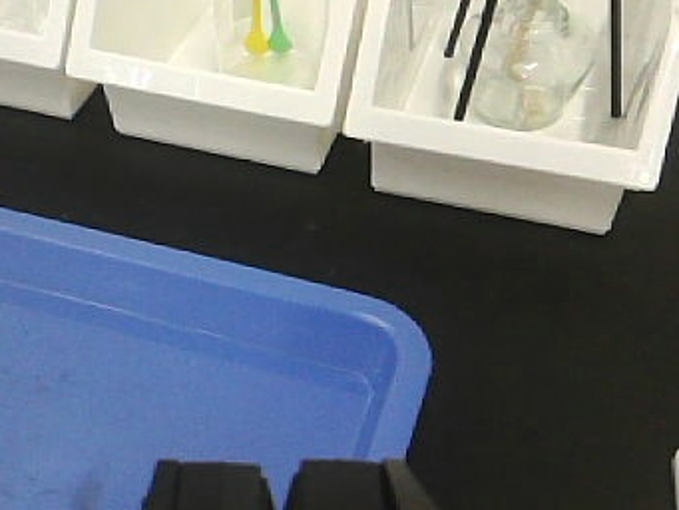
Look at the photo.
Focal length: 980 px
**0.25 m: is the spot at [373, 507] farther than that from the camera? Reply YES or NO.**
NO.

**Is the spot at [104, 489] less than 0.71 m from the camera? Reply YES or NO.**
YES.

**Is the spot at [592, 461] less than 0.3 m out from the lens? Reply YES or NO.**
NO.

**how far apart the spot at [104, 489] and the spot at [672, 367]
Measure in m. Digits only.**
0.264

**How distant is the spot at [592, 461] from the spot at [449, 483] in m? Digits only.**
0.064

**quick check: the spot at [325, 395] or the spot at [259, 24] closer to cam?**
spot at [325, 395]

